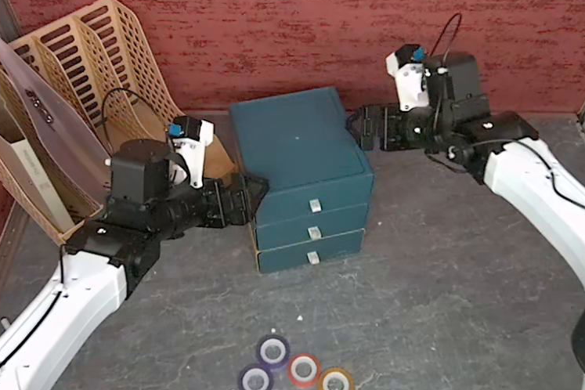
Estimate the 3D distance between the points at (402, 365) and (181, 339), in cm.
35.6
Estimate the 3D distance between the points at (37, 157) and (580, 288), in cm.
90.3
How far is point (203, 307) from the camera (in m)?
0.95
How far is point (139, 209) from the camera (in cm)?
62.9
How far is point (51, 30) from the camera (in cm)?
99.2
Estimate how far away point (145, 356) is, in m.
0.90
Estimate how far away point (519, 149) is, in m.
0.61
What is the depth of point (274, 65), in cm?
117.3
